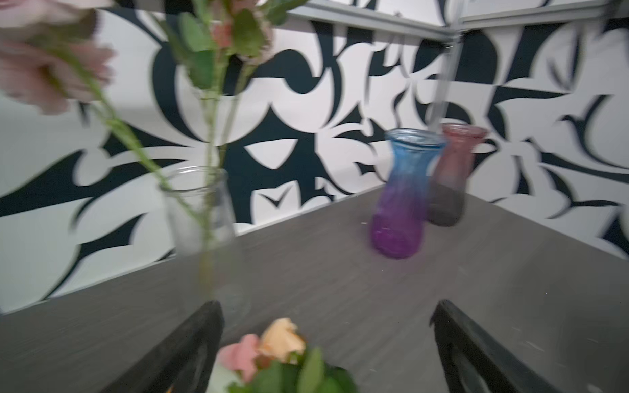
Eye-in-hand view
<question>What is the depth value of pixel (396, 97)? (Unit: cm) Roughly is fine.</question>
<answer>66 centimeters.</answer>
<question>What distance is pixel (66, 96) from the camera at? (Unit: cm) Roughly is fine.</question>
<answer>19 centimeters.</answer>
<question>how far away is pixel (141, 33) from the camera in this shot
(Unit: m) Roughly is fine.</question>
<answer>0.33 meters.</answer>
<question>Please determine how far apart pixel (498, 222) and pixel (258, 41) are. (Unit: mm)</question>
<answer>660 millimeters.</answer>
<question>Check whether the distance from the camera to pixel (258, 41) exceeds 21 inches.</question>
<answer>No.</answer>
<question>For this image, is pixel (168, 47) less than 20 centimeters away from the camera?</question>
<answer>No.</answer>
